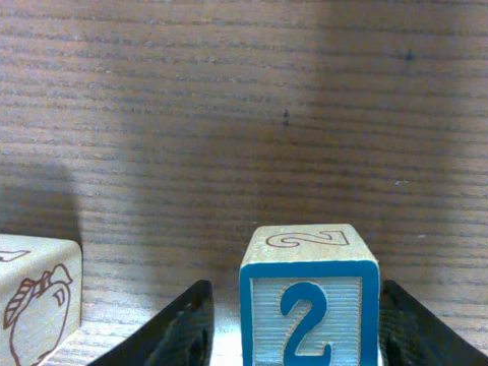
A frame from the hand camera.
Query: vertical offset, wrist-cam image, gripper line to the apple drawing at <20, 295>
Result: 1.6cm up
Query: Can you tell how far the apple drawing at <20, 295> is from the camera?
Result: 7.5cm
